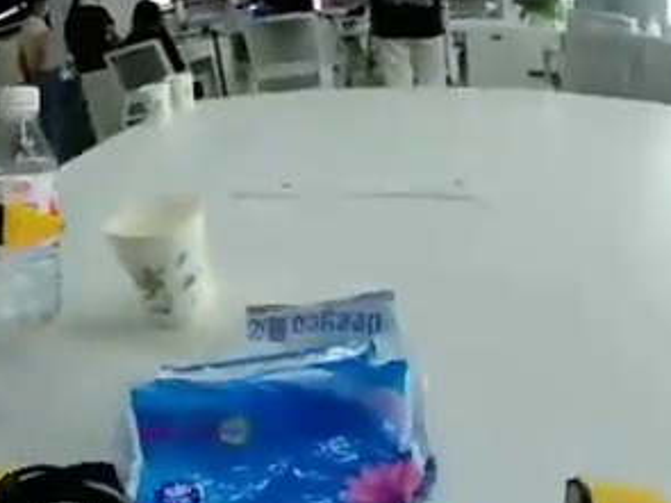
[request] Which way does the bottle near (19, 174) slide in the picture if it's pulled away from the blue pack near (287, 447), left or right?
[reply] left
[request] Suppose a detector swapped the horizontal pixel positions of the blue pack and the paper cup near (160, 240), with x growing rightward. Would the x-value it gives the blue pack be too large or too small?
[reply] too small
[request] Sweeping your gaze up the frame from its lower edge, which would you notice first, the paper cup or the blue pack?
[reply] the blue pack
[request] From the middle of the image, which direction, left or right, should a sideways sweep go so that it reaches the border having never met the paper cup?
[reply] right
[request] Moving your eyes upward from the bottom of the picture, which do you hit first: the blue pack or the paper cup?
[reply] the blue pack
